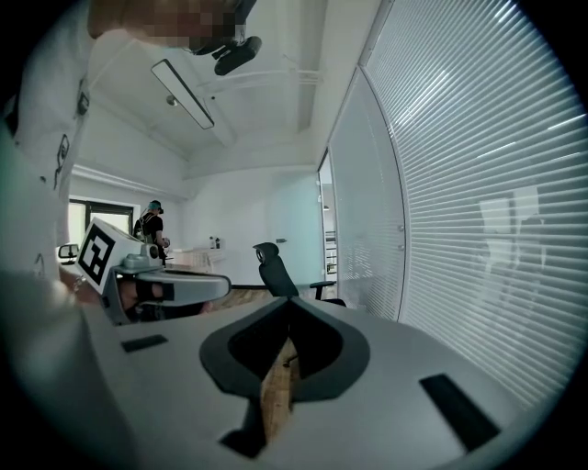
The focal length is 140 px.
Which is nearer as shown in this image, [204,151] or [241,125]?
[241,125]

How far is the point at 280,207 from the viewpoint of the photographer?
107.87 inches

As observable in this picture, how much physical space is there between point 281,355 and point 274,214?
7.475 feet

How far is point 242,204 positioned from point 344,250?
86.97 inches

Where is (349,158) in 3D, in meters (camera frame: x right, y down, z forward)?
(0.533, -0.676, 1.181)

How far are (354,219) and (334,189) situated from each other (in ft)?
2.180

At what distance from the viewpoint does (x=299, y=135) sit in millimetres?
2844

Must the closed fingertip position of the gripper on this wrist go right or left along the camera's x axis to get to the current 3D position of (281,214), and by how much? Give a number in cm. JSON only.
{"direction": "left", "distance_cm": 22.9}

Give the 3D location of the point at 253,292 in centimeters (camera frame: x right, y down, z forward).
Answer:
(-81.9, 128.2, 261.7)

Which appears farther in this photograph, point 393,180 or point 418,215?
point 393,180

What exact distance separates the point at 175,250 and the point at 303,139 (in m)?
3.540

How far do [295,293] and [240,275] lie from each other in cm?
188.5

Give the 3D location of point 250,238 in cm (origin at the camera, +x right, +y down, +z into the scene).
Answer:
(-86.9, 17.7, 272.1)

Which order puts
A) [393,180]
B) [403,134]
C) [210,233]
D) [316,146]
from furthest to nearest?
[210,233], [316,146], [393,180], [403,134]

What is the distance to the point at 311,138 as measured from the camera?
2.719 meters

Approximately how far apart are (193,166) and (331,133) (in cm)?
325.0

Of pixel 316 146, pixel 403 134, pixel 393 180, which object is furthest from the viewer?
pixel 316 146

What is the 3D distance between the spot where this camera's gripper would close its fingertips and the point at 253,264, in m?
2.807

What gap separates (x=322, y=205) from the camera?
2741mm

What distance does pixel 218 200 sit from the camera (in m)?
2.767

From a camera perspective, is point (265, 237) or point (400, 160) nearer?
point (400, 160)

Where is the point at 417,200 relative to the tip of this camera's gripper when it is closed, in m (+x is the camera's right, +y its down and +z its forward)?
(0.568, -0.184, 0.390)

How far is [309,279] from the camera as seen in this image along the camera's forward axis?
8.794 ft

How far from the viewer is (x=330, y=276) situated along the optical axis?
9.448 feet

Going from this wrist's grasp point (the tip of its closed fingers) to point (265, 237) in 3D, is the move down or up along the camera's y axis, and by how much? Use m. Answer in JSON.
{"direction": "down", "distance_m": 0.103}

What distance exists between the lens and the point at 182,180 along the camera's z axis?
278.4 centimetres

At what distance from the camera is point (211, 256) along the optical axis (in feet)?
7.571
